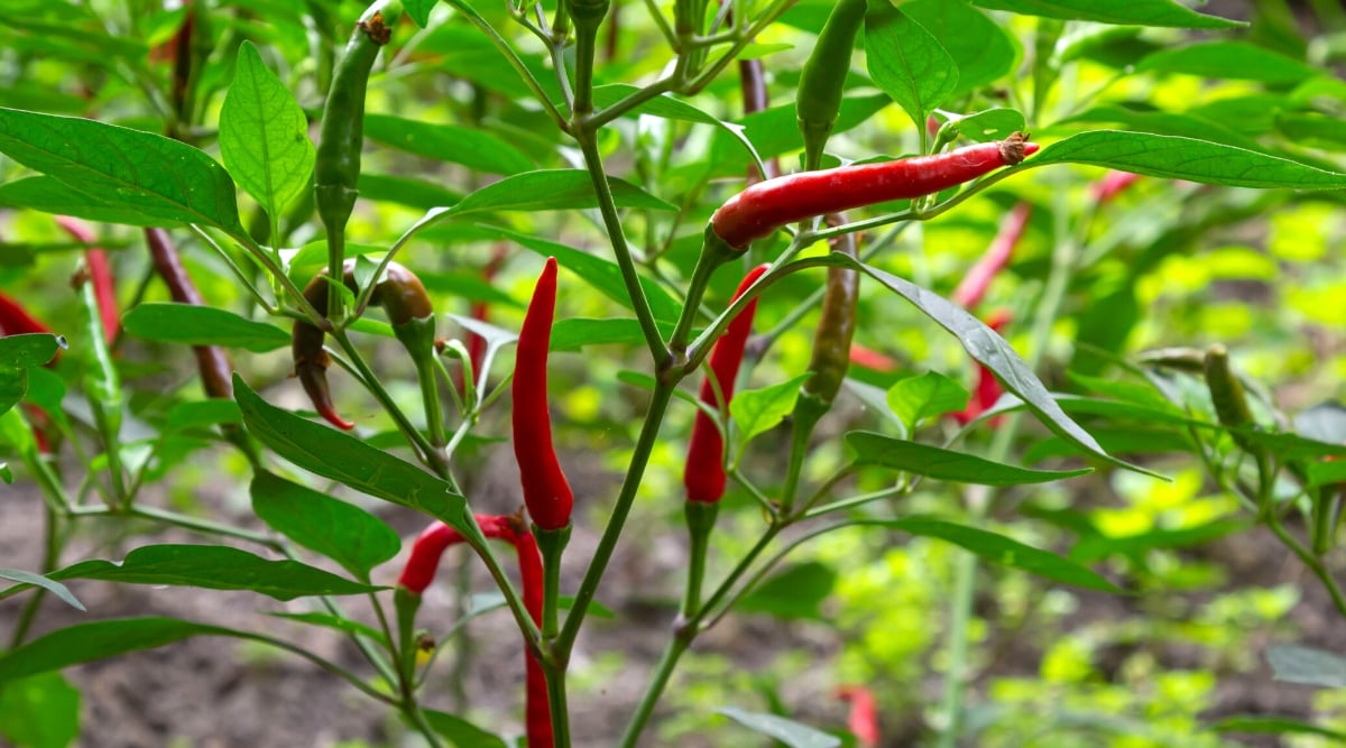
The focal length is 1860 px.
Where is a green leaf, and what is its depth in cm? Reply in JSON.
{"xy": [214, 572], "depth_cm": 34.5}
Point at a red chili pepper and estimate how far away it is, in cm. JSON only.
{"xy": [854, 187], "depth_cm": 31.1}
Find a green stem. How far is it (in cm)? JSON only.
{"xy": [615, 519], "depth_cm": 34.7}
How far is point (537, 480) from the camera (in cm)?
36.6
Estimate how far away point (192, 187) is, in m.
0.33
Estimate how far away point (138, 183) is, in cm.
32.4
